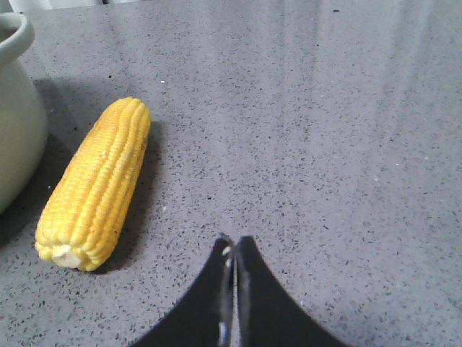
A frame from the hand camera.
### In 3D, how far are the fingertips from the corn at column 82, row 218 in millimeters?
136 mm.

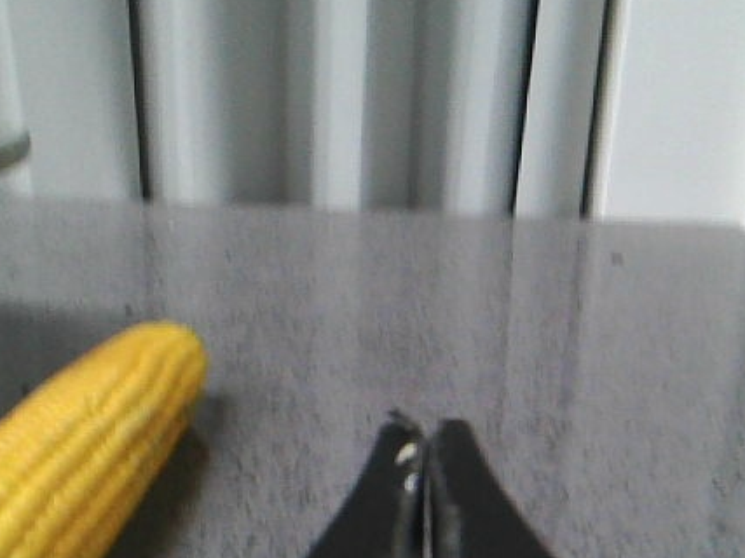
### In 3D, how far are the fingertips from the corn in millimeters?
148 mm.

